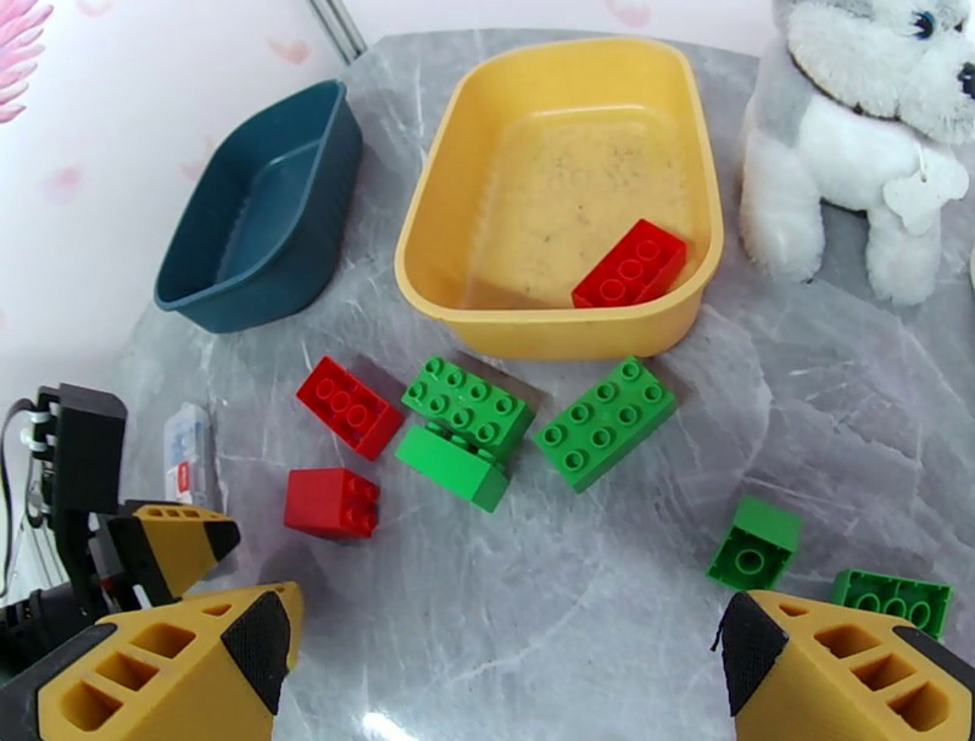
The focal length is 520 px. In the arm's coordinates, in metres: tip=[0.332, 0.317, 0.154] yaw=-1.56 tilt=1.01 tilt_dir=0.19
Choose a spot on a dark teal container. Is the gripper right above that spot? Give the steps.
Dark teal container: pixel (255, 245)
Where the gripper would land: (595, 627)
Offset right in the image ≈ -0.271 m
Offset up in the image ≈ 0.304 m
Image right, in the arm's axes = (cos(yaw), sin(yaw)) = (cos(-1.56), sin(-1.56)) = (0.011, -1.000)
Image up, in the arm's axes = (-sin(yaw), cos(yaw)) = (1.000, 0.011)
Move = offset right × image right + offset up × image up = -0.271 × (0.011, -1.000) + 0.304 × (1.000, 0.011) = (0.301, 0.274) m
Target = tip + move = (0.332, 0.317) + (0.301, 0.274) = (0.633, 0.591) m
Distance to move = √(0.301² + 0.274²) = 0.407 m
Lined up (within 0.02 m)? 0.407 ≥ 0.02, so no
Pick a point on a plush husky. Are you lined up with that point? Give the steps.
Plush husky: pixel (861, 106)
Where the gripper would land: (595, 627)
Offset right in the image ≈ 0.153 m
Offset up in the image ≈ 0.169 m
Image right, in the arm's axes = (cos(yaw), sin(yaw)) = (cos(-1.56), sin(-1.56)) = (0.011, -1.000)
Image up, in the arm's axes = (-sin(yaw), cos(yaw)) = (1.000, 0.011)
Move = offset right × image right + offset up × image up = 0.153 × (0.011, -1.000) + 0.169 × (1.000, 0.011) = (0.171, -0.151) m
Target = tip + move = (0.332, 0.317) + (0.171, -0.151) = (0.503, 0.166) m
Distance to move = √(0.171² + (-0.151)²) = 0.228 m
Lined up (within 0.02 m)? 0.228 ≥ 0.02, so no
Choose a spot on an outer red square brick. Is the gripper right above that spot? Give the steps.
Outer red square brick: pixel (329, 502)
Where the gripper would land: (595, 627)
Offset right in the image ≈ -0.125 m
Offset up in the image ≈ 0.061 m
Image right, in the arm's axes = (cos(yaw), sin(yaw)) = (cos(-1.56), sin(-1.56)) = (0.011, -1.000)
Image up, in the arm's axes = (-sin(yaw), cos(yaw)) = (1.000, 0.011)
Move = offset right × image right + offset up × image up = -0.125 × (0.011, -1.000) + 0.061 × (1.000, 0.011) = (0.060, 0.126) m
Target = tip + move = (0.332, 0.317) + (0.060, 0.126) = (0.392, 0.443) m
Distance to move = √(0.060² + 0.126²) = 0.140 m
Lined up (within 0.02 m)? 0.140 ≥ 0.02, so no
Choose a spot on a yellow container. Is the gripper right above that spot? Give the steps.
Yellow container: pixel (567, 143)
Where the gripper would land: (595, 627)
Offset right in the image ≈ 0.012 m (measured in the arm's xy plane; from this camera angle, the point appears left of the landing spot)
Offset up in the image ≈ 0.315 m
Image right, in the arm's axes = (cos(yaw), sin(yaw)) = (cos(-1.56), sin(-1.56)) = (0.011, -1.000)
Image up, in the arm's axes = (-sin(yaw), cos(yaw)) = (1.000, 0.011)
Move = offset right × image right + offset up × image up = 0.012 × (0.011, -1.000) + 0.315 × (1.000, 0.011) = (0.315, -0.009) m
Target = tip + move = (0.332, 0.317) + (0.315, -0.009) = (0.647, 0.308) m
Distance to move = √(0.315² + (-0.009)²) = 0.315 m
Lined up (within 0.02 m)? 0.315 ≥ 0.02, so no
